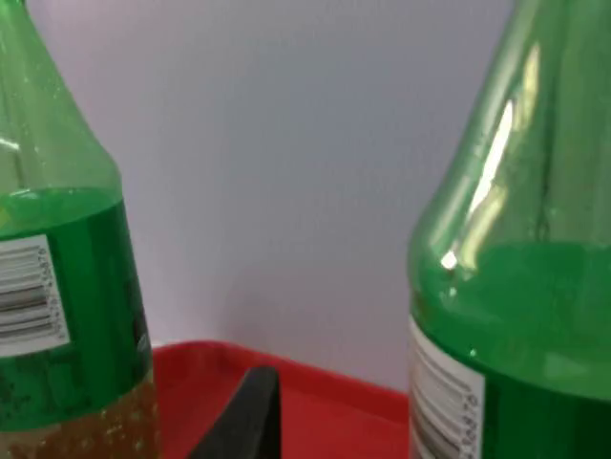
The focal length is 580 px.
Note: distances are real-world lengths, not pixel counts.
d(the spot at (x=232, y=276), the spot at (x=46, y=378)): 18.9 cm
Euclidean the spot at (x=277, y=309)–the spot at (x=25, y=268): 20.0 cm
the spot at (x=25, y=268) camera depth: 15.8 cm
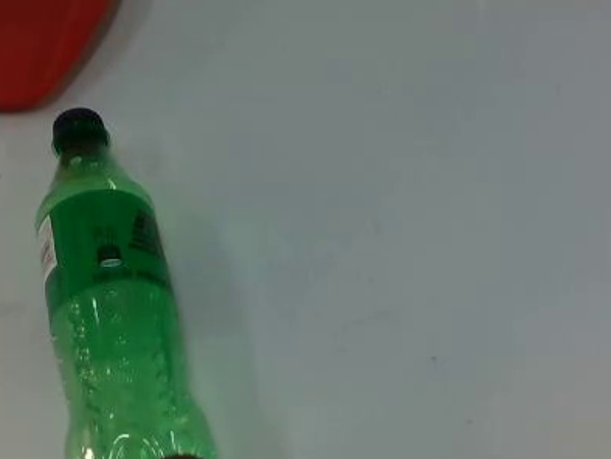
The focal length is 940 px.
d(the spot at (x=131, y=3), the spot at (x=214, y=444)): 35.5 cm
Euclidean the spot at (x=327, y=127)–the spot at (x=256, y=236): 9.6 cm
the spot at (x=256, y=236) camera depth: 51.8 cm
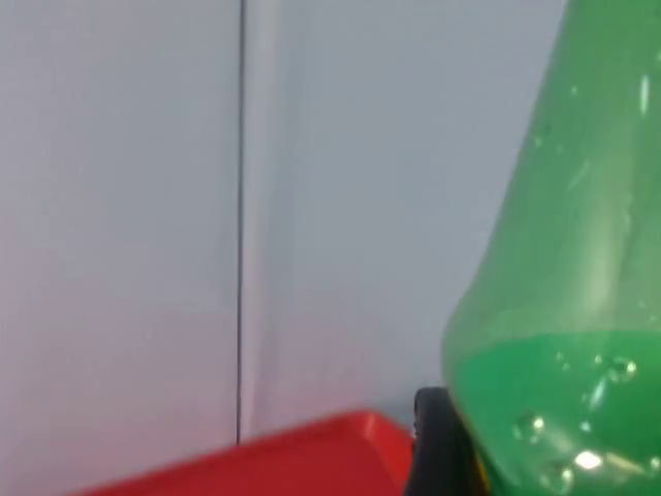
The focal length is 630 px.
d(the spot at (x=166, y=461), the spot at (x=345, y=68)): 33.5 cm
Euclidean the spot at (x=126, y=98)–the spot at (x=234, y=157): 7.5 cm
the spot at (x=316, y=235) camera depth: 44.9 cm
